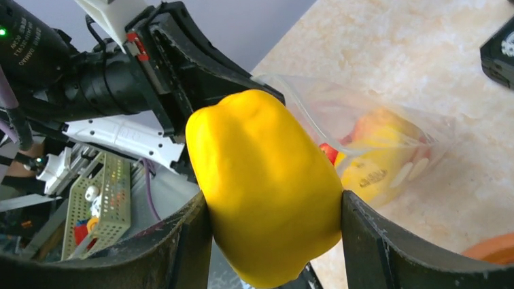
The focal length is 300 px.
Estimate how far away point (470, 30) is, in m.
0.432
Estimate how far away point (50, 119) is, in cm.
26.0
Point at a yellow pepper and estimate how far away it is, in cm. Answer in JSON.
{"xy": [267, 177], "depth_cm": 12.9}
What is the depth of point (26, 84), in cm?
21.5
